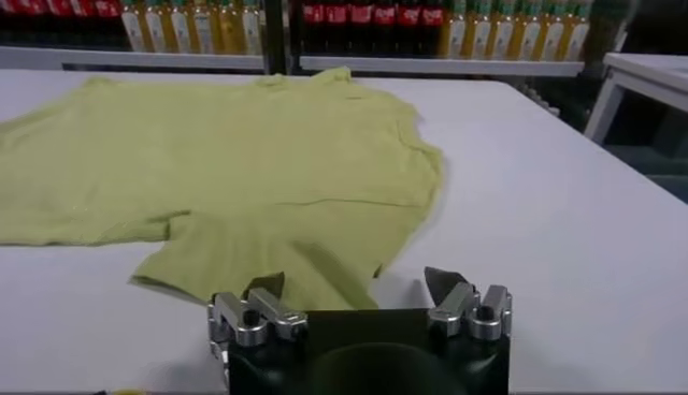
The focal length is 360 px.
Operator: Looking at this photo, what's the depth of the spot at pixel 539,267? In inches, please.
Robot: 10.1 inches from the camera.
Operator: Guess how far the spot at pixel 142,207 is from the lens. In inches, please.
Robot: The spot at pixel 142,207 sits about 11.8 inches away.
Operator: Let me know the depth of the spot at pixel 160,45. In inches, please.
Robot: Roughly 43.1 inches.
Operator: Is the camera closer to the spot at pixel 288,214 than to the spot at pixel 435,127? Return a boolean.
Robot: true
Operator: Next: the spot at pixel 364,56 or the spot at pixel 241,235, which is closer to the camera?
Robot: The closer one is the spot at pixel 241,235.
